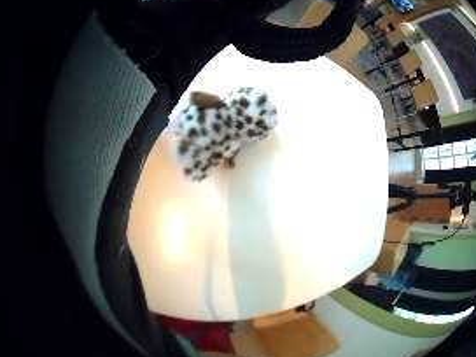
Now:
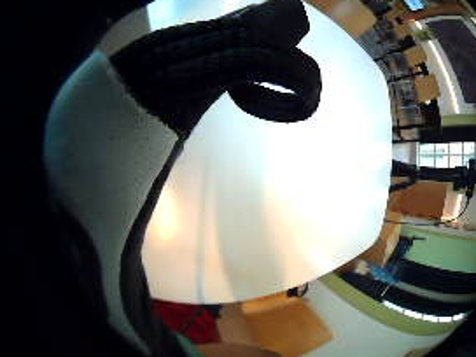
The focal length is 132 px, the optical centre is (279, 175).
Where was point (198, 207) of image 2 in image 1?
[216, 262]
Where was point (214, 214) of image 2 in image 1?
[228, 265]
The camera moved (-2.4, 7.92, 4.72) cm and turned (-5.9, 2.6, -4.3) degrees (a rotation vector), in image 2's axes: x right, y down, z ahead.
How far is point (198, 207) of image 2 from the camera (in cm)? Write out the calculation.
In image 1: (216, 262)
Lens distortion: too large to triangulate
Depth ≈ 14.6 cm
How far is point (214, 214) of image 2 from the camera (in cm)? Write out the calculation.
In image 1: (228, 265)
Lens distortion: too large to triangulate
Depth ≈ 15.4 cm
